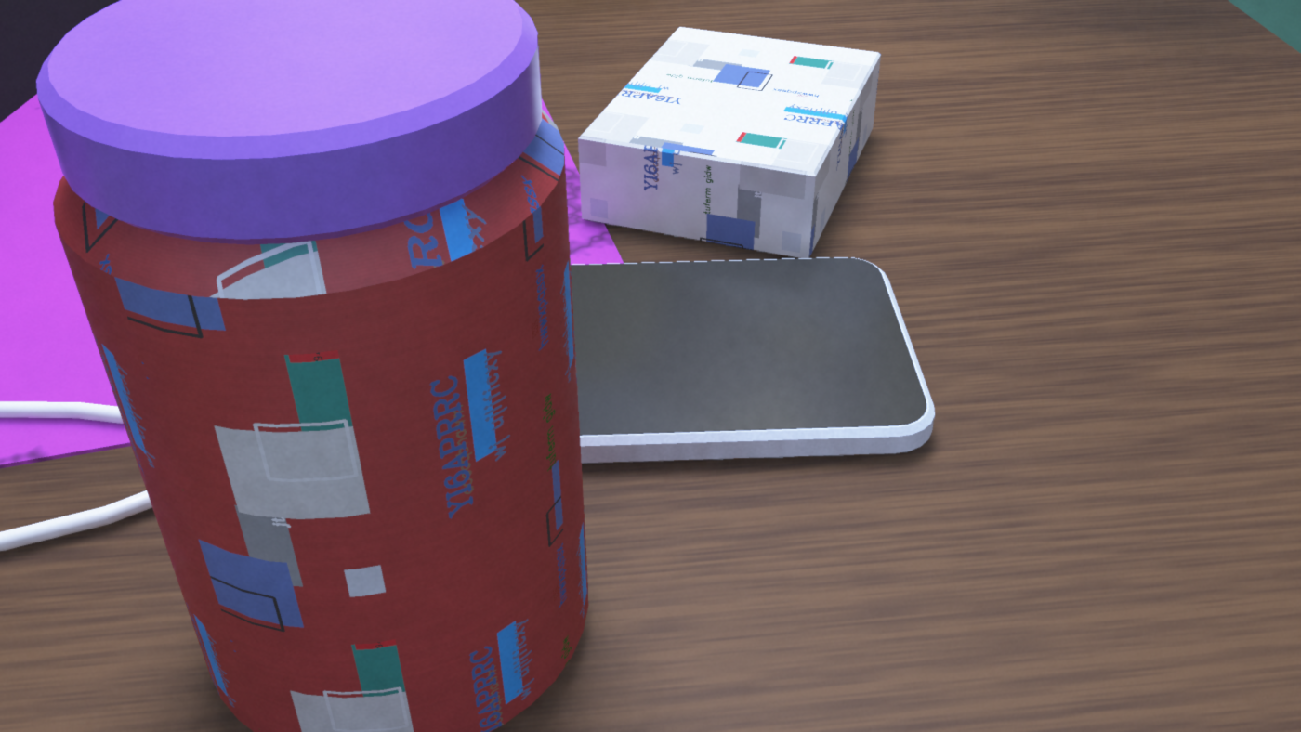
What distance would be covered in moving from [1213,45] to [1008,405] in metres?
0.261

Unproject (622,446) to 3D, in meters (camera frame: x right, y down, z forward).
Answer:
(-0.006, 0.018, 0.277)

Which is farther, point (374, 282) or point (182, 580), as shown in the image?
point (182, 580)

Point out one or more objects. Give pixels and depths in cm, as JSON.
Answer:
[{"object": "box", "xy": [731, 141], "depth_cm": 35.0}]

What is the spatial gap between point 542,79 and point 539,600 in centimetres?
28.9

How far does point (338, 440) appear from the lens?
169mm

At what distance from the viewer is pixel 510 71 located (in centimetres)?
16.3

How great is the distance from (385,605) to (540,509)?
0.029 m

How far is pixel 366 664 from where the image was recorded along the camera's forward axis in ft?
0.644

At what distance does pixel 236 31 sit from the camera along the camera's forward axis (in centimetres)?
17.2

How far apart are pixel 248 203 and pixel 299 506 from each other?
48 mm

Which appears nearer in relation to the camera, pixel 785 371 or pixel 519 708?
pixel 519 708

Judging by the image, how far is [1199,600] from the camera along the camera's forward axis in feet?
0.814

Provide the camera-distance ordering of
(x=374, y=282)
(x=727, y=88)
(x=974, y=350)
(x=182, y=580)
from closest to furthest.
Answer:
(x=374, y=282) → (x=182, y=580) → (x=974, y=350) → (x=727, y=88)

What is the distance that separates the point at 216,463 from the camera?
173 millimetres

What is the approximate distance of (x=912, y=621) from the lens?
244 millimetres

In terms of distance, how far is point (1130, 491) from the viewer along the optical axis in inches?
10.80

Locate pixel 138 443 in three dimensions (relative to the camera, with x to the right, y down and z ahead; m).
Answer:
(-0.077, 0.012, 0.184)
